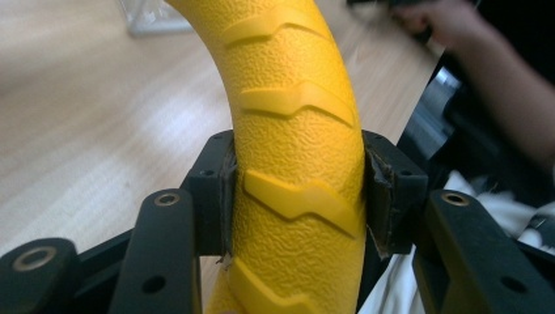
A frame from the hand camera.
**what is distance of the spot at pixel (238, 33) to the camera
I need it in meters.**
0.083 m

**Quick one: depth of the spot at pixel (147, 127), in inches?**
9.0 in

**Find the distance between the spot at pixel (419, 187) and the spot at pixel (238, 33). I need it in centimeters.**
6.7 cm

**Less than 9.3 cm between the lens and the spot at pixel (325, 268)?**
yes

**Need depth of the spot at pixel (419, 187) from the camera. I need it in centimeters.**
7.4 cm

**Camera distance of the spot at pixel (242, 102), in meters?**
0.084 m

